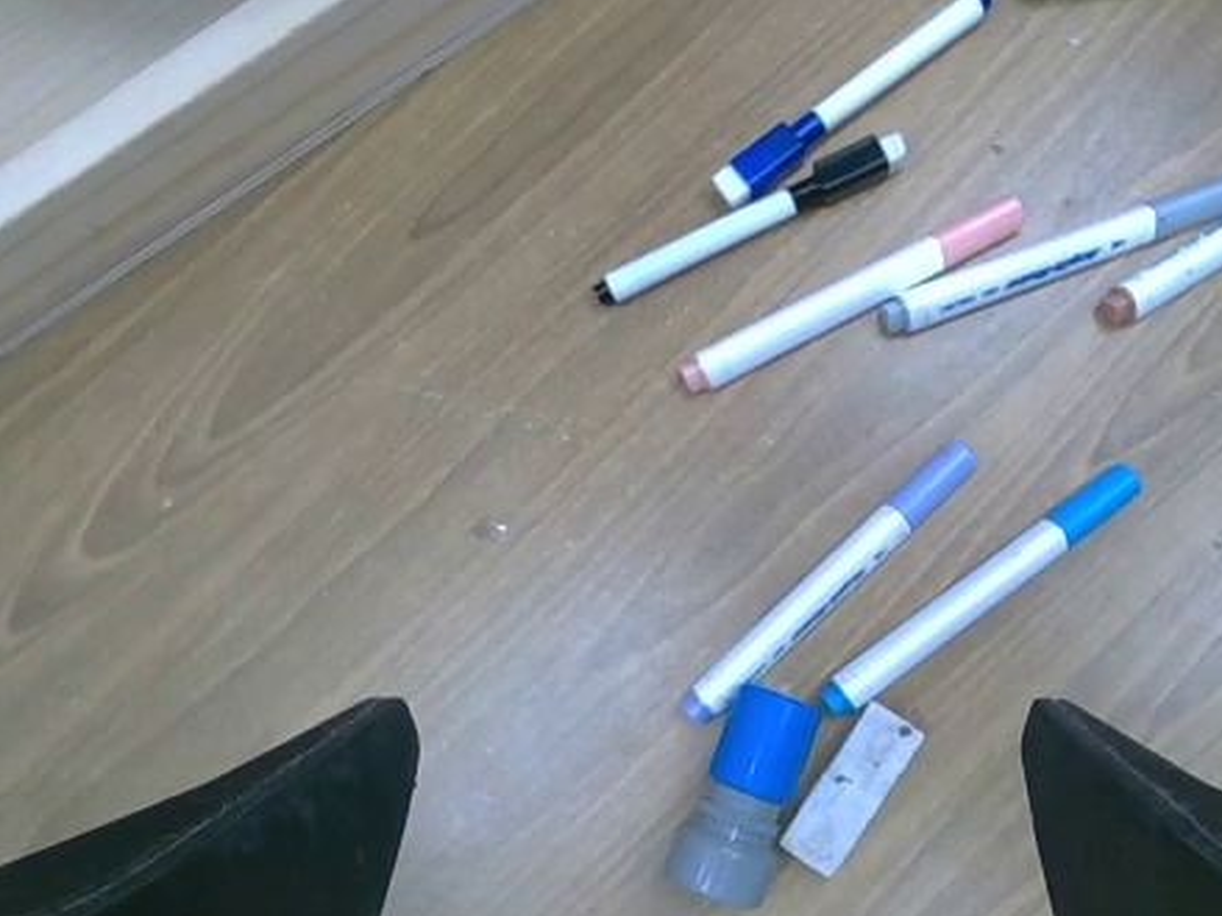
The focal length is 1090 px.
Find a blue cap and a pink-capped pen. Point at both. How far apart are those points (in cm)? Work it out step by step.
Blue cap: pixel (769, 733), depth: about 32.8 cm
Pink-capped pen: pixel (750, 349), depth: about 35.4 cm
Gap across the image: about 12.1 cm
Depth gap = 35.4 - 32.8 = 2.6 cm
Straight-line distance = sqrt(gap across the image^2 + depth gap^2) = sqrt(12.1^2 + 2.6^2) = 12.4 cm
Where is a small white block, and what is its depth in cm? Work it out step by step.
Pixel: (830, 822)
Edge pixels: (803, 862), (900, 717)
Size in pixels = sqrt((900 - 803)^2 + (862 - 717)^2) = 174 px
True size: about 5.5 cm
Depth = focal length * true size / size in pixels = 1090 * 5.5 / 174 = 34.5 cm
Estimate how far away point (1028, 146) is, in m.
0.36
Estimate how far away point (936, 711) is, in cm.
35.4
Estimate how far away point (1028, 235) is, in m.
0.36
